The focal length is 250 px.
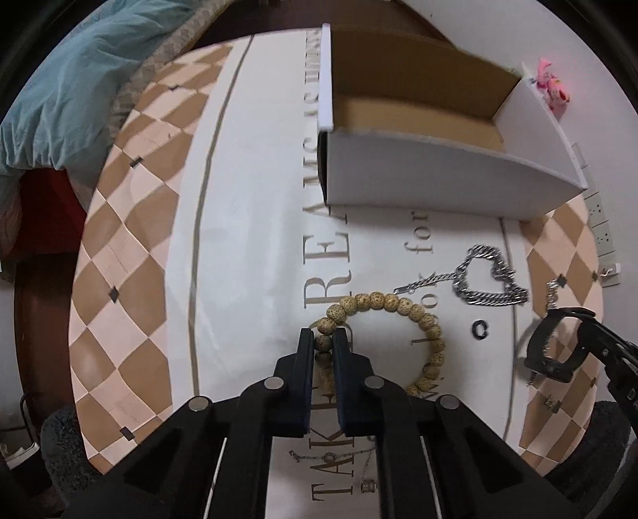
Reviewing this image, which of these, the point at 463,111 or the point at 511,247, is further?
the point at 463,111

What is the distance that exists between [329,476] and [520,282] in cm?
19.4

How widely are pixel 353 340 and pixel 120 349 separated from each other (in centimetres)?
17.4

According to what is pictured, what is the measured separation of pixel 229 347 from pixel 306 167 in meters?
0.13

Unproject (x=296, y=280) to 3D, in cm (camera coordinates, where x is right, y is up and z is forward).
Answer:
(-1.5, -0.5, 14.4)

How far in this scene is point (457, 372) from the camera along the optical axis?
0.430 ft

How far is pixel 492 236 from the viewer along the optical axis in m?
0.15

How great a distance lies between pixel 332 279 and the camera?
0.14 meters

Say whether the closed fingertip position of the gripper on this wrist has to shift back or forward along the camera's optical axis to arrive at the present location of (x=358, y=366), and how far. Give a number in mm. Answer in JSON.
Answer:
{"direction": "back", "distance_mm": 42}

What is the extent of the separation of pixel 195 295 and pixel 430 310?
148 mm

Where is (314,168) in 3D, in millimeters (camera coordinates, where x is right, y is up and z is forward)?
(-5, 71, 158)

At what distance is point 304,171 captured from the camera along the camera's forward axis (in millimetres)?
158

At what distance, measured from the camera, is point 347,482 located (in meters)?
0.12

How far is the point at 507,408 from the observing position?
12.3cm

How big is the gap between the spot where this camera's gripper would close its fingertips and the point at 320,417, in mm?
52

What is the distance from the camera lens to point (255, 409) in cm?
6.0

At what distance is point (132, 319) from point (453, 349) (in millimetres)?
224

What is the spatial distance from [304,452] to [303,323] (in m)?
0.09

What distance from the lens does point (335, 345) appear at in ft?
0.36

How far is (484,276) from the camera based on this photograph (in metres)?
0.14

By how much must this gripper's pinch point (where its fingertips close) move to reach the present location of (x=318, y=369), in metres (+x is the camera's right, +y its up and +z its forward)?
(-0.001, -0.021, 0.001)

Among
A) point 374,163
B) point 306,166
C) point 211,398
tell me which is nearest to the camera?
point 374,163

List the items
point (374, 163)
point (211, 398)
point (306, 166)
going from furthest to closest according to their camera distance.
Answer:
1. point (306, 166)
2. point (211, 398)
3. point (374, 163)

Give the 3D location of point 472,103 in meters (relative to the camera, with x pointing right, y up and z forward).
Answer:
(0.142, 0.157, 0.156)

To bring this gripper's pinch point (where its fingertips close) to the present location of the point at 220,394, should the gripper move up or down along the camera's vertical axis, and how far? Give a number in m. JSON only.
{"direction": "down", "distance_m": 0.042}

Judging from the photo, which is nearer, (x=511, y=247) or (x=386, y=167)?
(x=386, y=167)
